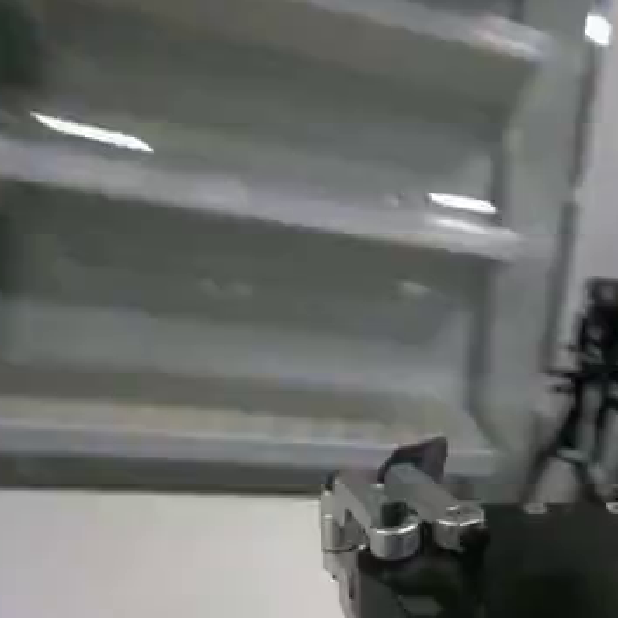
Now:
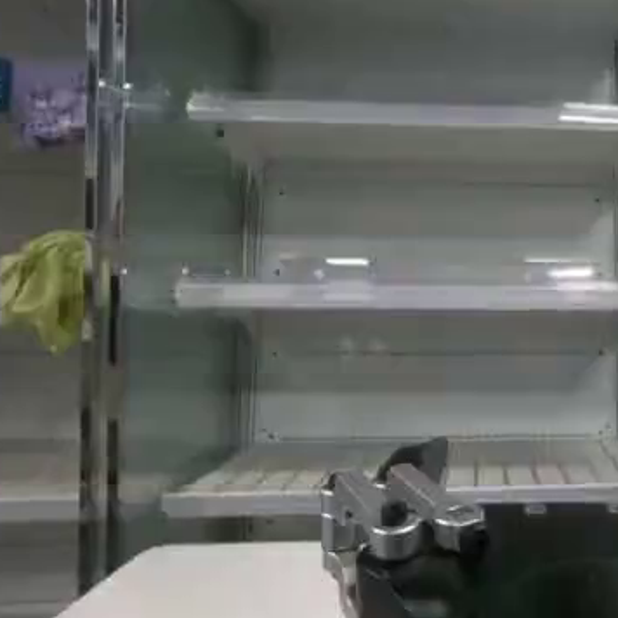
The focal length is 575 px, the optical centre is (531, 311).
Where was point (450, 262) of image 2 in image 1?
[297, 178]
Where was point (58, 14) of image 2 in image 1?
out of view
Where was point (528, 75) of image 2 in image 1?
out of view
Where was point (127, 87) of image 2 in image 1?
out of view
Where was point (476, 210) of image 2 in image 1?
[338, 123]
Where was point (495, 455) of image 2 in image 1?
[315, 404]
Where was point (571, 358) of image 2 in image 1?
[424, 308]
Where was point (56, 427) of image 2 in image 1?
out of view
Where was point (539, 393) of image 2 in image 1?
[381, 341]
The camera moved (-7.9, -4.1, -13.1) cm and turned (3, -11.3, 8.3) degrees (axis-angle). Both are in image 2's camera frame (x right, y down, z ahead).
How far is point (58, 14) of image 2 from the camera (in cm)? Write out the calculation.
Same point in image 1: out of view, so can't triangulate
Estimated depth: about 128.8 cm
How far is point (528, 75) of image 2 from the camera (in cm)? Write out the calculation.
Same point in image 1: out of view, so can't triangulate
Estimated depth: about 151.3 cm
